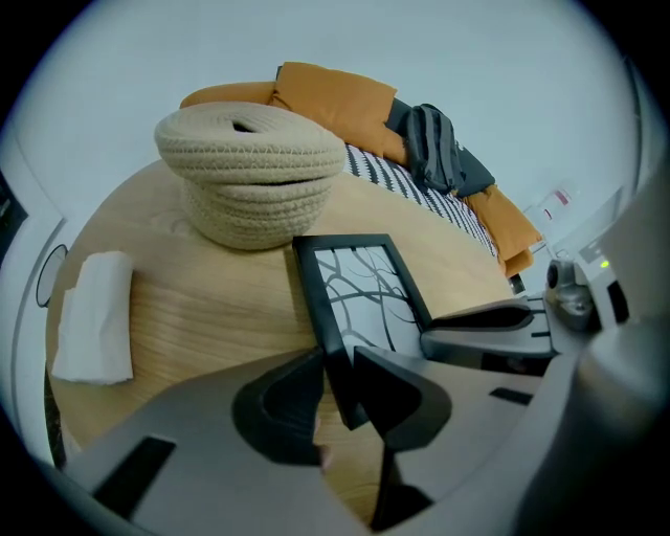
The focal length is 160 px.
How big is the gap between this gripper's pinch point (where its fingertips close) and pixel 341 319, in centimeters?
1.7

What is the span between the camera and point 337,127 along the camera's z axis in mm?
492

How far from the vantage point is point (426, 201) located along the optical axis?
0.544 m

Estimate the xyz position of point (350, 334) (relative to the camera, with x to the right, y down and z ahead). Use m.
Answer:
(0.011, 0.049, 0.114)

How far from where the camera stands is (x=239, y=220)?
93 millimetres

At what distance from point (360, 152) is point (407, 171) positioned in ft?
0.866

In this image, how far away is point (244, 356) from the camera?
0.327 feet

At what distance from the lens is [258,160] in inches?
2.69

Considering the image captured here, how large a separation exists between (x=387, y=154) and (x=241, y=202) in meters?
0.793

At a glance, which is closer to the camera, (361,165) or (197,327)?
(197,327)

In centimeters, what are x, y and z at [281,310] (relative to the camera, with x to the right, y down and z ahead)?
(-4.5, 3.4, 12.5)

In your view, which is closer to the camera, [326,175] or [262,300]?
[326,175]

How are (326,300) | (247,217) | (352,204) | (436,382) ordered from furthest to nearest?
(352,204) → (326,300) → (247,217) → (436,382)

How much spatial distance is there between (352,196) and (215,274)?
0.216m

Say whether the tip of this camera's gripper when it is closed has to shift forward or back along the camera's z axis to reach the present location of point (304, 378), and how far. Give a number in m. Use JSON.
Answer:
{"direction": "back", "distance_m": 0.037}

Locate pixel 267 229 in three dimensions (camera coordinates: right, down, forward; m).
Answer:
(-0.051, -0.030, 0.111)

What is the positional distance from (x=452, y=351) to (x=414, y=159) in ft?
2.579

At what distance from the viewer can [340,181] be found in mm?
250

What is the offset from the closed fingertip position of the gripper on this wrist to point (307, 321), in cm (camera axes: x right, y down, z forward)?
(-3.1, -0.9, 1.8)

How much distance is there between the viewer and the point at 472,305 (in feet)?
0.737

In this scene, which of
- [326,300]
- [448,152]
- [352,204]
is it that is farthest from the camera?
[448,152]

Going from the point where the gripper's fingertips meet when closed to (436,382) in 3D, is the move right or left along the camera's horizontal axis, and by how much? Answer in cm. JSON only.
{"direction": "right", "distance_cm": 3.2}

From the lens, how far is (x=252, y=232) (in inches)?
4.27

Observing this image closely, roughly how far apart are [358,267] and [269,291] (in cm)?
8.0

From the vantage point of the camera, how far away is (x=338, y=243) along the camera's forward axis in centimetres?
13.9

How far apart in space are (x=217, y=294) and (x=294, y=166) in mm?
113

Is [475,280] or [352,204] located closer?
[352,204]
